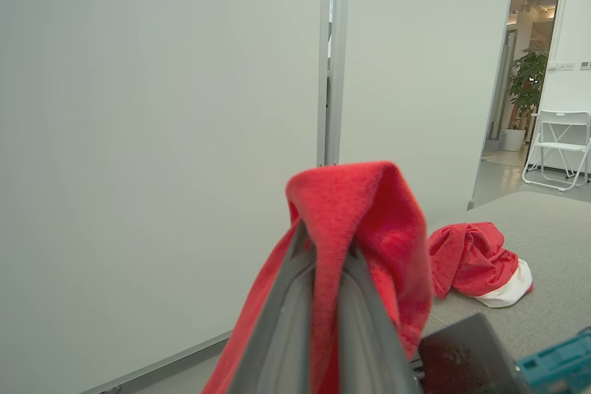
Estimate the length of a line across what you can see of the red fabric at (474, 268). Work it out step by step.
True size ≈ 12.4 cm
Endpoints: (471, 224), (476, 296)
Apparent size = √((476 - 471)² + (296 - 224)²) = 72 px
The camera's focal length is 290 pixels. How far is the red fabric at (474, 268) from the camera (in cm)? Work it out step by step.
Depth = focal length · true size / apparent size = 290 · 12.4 / 72 = 49.9 cm
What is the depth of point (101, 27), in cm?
44.2
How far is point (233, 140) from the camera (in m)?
0.670
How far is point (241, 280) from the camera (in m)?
0.798
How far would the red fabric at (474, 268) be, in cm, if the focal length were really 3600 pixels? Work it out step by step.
Depth = focal length · true size / apparent size = 3600 · 12.4 / 72 = 620.0 cm
